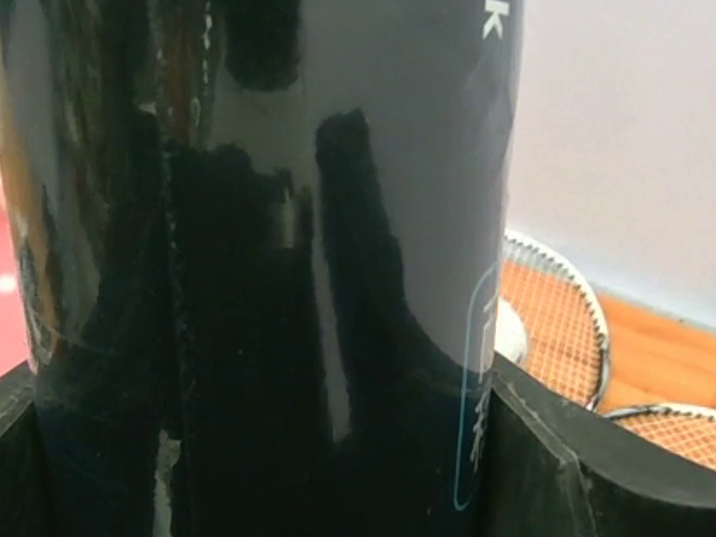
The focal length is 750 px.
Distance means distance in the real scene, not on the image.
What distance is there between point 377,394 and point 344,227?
2.1 centimetres

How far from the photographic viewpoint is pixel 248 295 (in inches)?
2.97

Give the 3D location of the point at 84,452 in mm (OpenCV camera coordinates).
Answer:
(-34, 23, 89)

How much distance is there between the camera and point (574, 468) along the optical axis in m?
0.082

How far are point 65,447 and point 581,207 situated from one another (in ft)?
2.186

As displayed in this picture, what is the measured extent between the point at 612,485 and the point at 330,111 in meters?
0.045

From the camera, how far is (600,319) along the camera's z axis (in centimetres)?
69.2

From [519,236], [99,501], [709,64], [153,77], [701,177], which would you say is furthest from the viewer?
[519,236]

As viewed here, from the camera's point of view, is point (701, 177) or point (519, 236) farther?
point (519, 236)

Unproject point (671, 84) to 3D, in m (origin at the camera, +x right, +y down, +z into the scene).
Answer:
(0.246, -0.147, 0.618)

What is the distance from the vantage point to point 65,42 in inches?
2.65

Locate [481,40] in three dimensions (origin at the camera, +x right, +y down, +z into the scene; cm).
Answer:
(1.2, -2.3, 7.8)

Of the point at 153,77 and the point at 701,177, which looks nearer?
the point at 153,77

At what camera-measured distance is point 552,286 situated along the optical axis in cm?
71.7

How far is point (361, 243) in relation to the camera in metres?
0.077

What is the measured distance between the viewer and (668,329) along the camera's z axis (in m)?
0.720

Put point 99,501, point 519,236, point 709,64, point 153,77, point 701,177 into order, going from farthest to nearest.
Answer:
1. point 519,236
2. point 701,177
3. point 709,64
4. point 99,501
5. point 153,77

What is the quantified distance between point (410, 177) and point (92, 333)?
0.126ft

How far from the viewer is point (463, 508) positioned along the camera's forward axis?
106mm

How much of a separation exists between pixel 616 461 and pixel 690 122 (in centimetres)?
61.6

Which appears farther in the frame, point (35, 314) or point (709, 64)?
point (709, 64)

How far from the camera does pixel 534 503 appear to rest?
0.305ft

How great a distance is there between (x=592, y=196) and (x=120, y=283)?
2.196ft
